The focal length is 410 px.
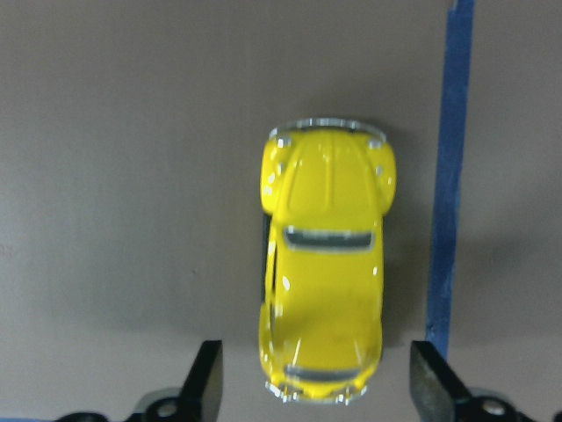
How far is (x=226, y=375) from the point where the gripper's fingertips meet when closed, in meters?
0.05

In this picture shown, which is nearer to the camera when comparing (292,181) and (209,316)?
(292,181)

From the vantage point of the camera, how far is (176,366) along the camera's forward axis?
18.8 cm

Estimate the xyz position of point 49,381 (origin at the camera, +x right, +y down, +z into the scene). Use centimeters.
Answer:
(-11.1, 8.0, 19.0)

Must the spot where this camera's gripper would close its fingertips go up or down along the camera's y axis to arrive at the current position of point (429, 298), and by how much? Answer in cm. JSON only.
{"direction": "up", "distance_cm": 2.0}

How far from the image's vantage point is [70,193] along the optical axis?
177 mm

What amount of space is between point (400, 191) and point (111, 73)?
5.17 inches

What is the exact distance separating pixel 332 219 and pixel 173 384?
0.11 m

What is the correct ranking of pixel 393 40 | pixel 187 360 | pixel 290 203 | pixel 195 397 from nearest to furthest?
pixel 195 397, pixel 290 203, pixel 393 40, pixel 187 360

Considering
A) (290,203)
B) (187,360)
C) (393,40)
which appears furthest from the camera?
(187,360)

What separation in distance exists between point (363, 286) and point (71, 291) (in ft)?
0.43

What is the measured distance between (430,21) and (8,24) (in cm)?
17.3

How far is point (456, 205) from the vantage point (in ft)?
0.57

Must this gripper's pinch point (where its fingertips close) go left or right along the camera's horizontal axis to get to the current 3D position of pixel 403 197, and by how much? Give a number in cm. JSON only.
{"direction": "right", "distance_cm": 3.9}

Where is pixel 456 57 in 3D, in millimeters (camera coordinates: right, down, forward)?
(69, -62, 164)

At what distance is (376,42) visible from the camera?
164 millimetres

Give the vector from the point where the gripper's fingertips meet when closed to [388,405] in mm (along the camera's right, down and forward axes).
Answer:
(36, 32, 28)

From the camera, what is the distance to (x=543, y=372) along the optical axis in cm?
18.4

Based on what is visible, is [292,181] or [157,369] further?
[157,369]

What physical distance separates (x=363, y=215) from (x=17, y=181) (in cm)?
14.9

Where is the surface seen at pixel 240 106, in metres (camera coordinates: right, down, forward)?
(-0.019, -0.043, 0.170)

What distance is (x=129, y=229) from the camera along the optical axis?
0.18 m

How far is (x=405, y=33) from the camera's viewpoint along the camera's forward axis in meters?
0.16

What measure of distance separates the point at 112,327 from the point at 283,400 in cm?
8.5

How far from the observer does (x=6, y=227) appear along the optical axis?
17.9cm

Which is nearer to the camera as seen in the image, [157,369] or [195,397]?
[195,397]

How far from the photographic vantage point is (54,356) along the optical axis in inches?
7.40
